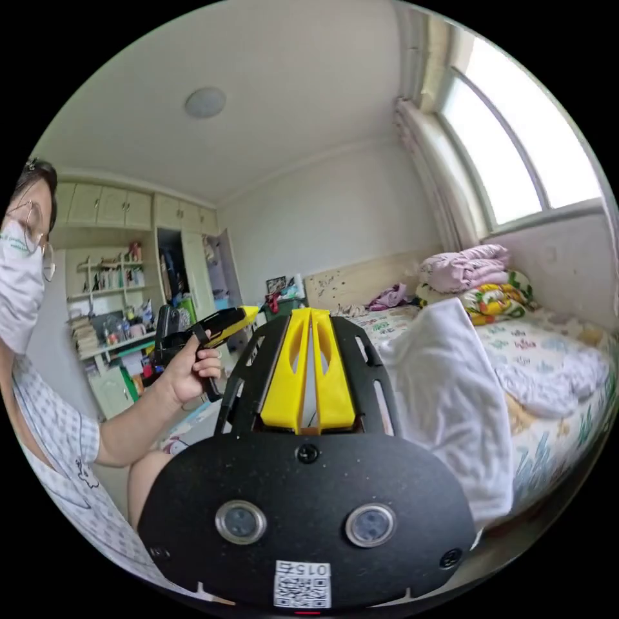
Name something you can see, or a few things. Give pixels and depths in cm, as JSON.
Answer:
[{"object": "pink folded quilt", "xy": [465, 265], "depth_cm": 78.8}]

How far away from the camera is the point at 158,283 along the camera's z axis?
176.6cm

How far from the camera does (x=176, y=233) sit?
2033 millimetres

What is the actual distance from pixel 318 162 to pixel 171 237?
7.866 ft

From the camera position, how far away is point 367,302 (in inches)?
87.24

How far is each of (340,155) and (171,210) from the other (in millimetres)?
2536

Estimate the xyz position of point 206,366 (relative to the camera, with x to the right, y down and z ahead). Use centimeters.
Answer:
(-16.1, 8.5, 25.5)

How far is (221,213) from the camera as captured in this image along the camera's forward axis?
8.924 ft

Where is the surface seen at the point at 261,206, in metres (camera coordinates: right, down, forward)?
(-0.736, -1.656, 2.511)

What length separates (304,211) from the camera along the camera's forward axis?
2351 mm

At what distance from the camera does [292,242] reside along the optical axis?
2.47 meters

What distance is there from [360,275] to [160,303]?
8.248 feet

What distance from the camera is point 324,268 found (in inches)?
94.16

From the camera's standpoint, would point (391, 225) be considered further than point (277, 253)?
No

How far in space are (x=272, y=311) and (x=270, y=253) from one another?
2.952ft

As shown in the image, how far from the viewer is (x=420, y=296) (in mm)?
1462
